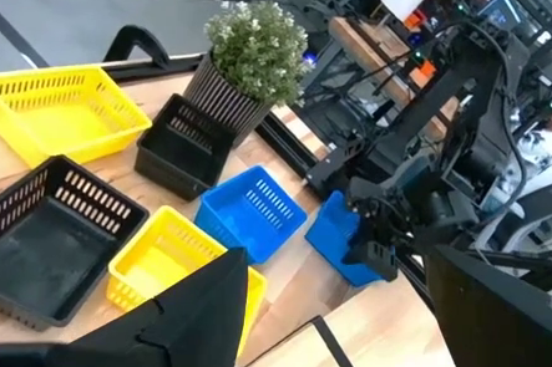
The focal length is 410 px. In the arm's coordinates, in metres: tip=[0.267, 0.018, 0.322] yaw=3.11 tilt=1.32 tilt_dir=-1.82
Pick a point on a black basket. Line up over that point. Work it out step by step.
Black basket: at (23, 256)
Going straight down, the gripper lands: below the image
Offset right in the image ≈ -0.082 m
Offset up in the image ≈ 0.186 m
Image right, in the arm's axes = (cos(yaw), sin(yaw)) = (cos(3.11), sin(3.11)) = (-1.000, 0.032)
Image up, in the arm's axes = (-sin(yaw), cos(yaw)) = (-0.032, -1.000)
Move = offset right × image right + offset up × image up = -0.082 × (-1.000, 0.032) + 0.186 × (-0.032, -1.000) = (0.076, -0.189) m
Target = tip + move = (0.267, 0.018) + (0.076, -0.189) = (0.343, -0.171) m
Distance to move = √(0.076² + (-0.189)²) = 0.204 m
Lined up to begin with (within 0.02 m)? 0.204 ≥ 0.02, so no
